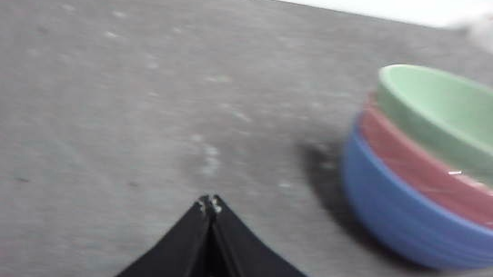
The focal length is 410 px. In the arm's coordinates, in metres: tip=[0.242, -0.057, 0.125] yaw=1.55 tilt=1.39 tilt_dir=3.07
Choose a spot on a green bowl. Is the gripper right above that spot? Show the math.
Green bowl: pixel (445, 109)
Spot straight below the gripper: below the picture
Offset right in the picture: about 0.215 m
Offset up in the picture: about 0.210 m
Picture right, in the arm's axes = (cos(yaw), sin(yaw)) = (cos(1.55), sin(1.55)) = (0.021, 1.000)
Picture up, in the arm's axes = (-sin(yaw), cos(yaw)) = (-1.000, 0.021)
Move = offset right * picture right + offset up * picture up = 0.215 * (0.021, 1.000) + 0.210 * (-1.000, 0.021) = (-0.205, 0.219) m
New position = tip + move = (0.242, -0.057) + (-0.205, 0.219) = (0.037, 0.162) m
Length of the move = sqrt((-0.205)^2 + 0.219^2) = 0.300 m
Lined up (within 0.02 m)? 0.300 >= 0.02, so no
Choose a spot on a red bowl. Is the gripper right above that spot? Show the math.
Red bowl: pixel (421, 166)
Spot straight below the gripper: below the picture
Offset right in the picture: about 0.140 m
Offset up in the picture: about 0.103 m
Picture right, in the arm's axes = (cos(yaw), sin(yaw)) = (cos(1.55), sin(1.55)) = (0.021, 1.000)
Picture up, in the arm's axes = (-sin(yaw), cos(yaw)) = (-1.000, 0.021)
Move = offset right * picture right + offset up * picture up = 0.140 * (0.021, 1.000) + 0.103 * (-1.000, 0.021) = (-0.100, 0.142) m
New position = tip + move = (0.242, -0.057) + (-0.100, 0.142) = (0.142, 0.085) m
Length of the move = sqrt((-0.100)^2 + 0.142^2) = 0.174 m
Lined up (within 0.02 m)? 0.174 >= 0.02, so no
